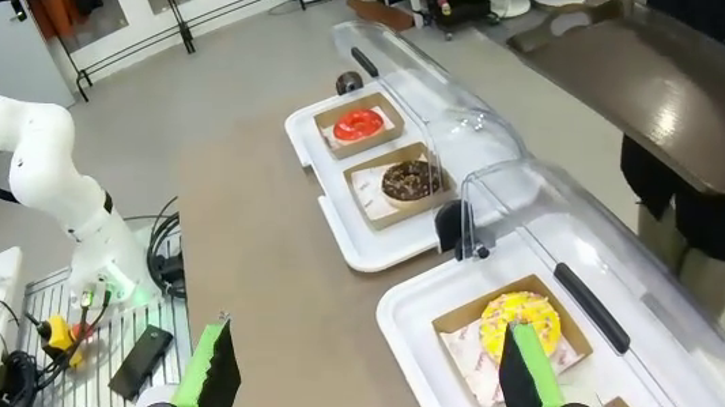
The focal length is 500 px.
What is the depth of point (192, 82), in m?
3.166
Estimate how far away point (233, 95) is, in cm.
285.6
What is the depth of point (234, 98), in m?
2.831
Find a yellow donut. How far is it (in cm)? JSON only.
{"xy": [523, 305], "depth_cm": 53.8}
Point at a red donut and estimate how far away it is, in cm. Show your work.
Pixel: (359, 124)
Edge pixels: (333, 130), (381, 119)
Apparent size = √((381 - 333)² + (130 - 119)²) = 49 px
Real size ≈ 8.7 cm
Distance from the camera = focal length · real size / apparent size = 500 · 8.7 / 49 = 88.8 cm
